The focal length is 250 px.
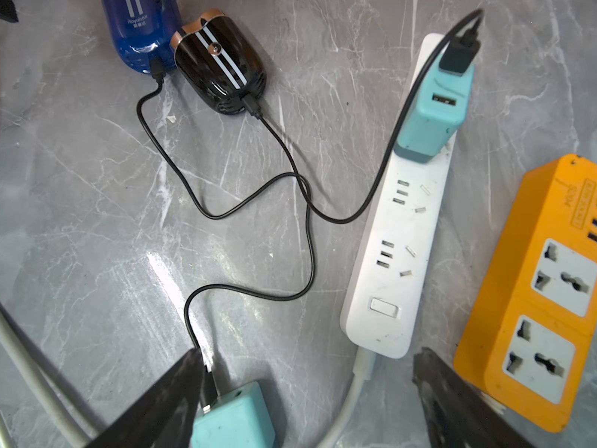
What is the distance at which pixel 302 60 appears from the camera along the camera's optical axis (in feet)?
0.718

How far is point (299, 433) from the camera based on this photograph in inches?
6.58

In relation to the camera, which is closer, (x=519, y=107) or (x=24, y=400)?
(x=24, y=400)

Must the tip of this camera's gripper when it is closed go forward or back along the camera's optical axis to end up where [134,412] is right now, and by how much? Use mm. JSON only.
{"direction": "back", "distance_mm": 28}

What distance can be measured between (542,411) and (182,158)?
0.922 feet

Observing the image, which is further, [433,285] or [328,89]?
[328,89]

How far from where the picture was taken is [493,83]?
0.678ft

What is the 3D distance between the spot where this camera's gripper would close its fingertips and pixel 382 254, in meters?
0.086

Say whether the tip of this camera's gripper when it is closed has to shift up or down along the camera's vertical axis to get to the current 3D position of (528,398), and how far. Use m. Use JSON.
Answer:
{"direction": "down", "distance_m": 0.042}

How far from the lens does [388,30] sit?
22.1 centimetres

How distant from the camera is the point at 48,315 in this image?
189 millimetres

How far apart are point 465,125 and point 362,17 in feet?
0.429

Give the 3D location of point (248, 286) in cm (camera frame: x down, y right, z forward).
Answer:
(4.2, -3.6, 18.6)

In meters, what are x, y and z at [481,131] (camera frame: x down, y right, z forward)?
(-0.071, 0.152, 0.199)

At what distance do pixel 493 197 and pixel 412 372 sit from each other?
13.7cm

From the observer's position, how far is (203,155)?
20.6 centimetres

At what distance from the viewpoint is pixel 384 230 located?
0.533 feet

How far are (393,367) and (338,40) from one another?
0.252 m

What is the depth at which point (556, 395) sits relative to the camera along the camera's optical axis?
0.444 ft

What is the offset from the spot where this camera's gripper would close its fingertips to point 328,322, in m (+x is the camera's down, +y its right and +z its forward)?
(0.016, 0.017, 0.082)

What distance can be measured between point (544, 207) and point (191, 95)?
0.274 meters

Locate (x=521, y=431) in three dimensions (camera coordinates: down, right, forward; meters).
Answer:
(0.126, 0.146, 0.160)

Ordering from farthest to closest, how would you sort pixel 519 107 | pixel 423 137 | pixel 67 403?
pixel 519 107 → pixel 67 403 → pixel 423 137

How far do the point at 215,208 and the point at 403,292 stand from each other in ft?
0.478

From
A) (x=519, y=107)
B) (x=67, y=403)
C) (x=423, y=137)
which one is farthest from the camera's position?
(x=519, y=107)

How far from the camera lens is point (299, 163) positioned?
0.201m

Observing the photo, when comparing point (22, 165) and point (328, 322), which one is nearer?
point (328, 322)
